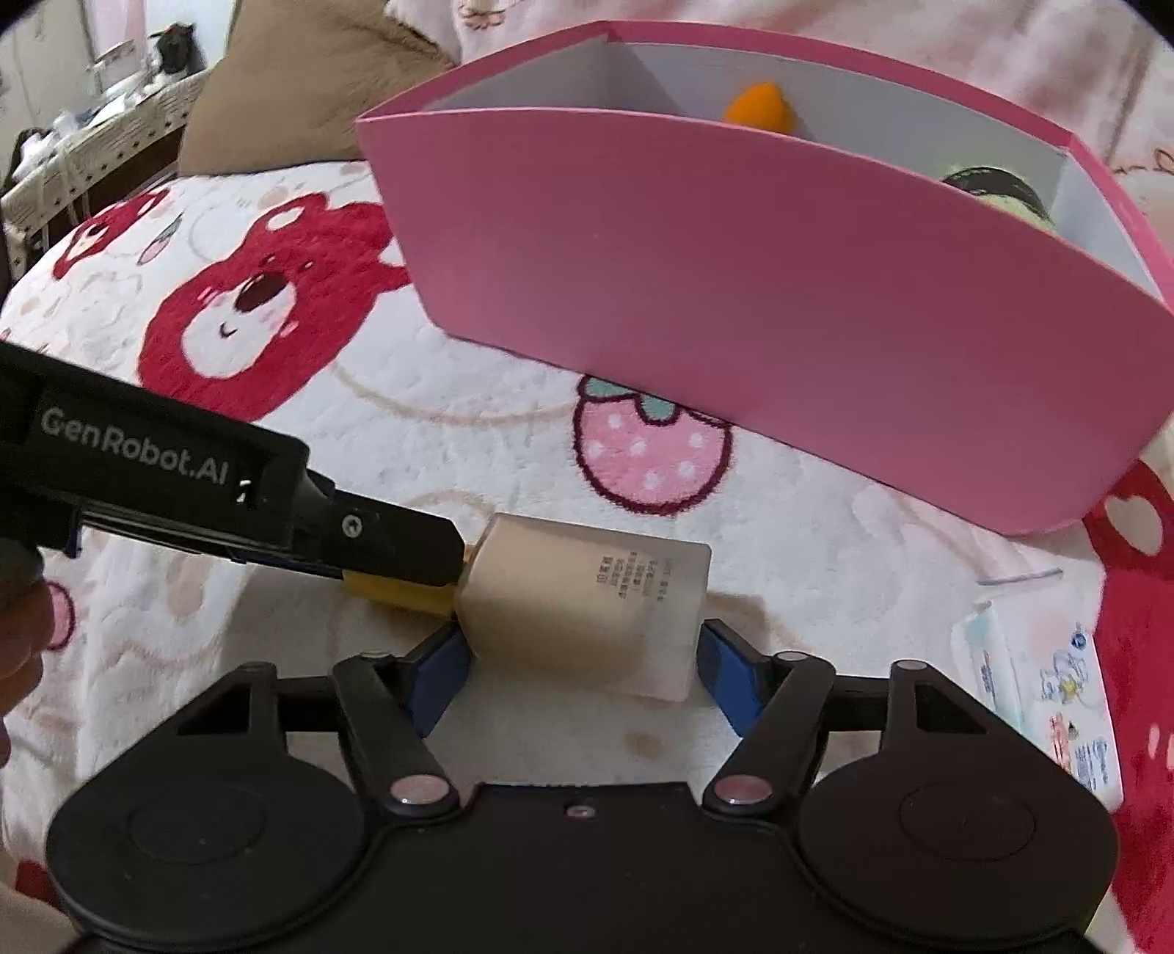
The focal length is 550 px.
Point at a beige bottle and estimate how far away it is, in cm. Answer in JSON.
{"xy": [588, 610], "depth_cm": 12.6}
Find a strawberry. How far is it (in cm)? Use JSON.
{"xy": [650, 459], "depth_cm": 18.9}
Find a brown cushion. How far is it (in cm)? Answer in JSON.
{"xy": [309, 81], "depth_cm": 36.4}
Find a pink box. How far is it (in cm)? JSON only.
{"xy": [734, 279], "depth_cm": 14.1}
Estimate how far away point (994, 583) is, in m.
0.145
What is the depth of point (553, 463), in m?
0.192
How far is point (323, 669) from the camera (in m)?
0.155
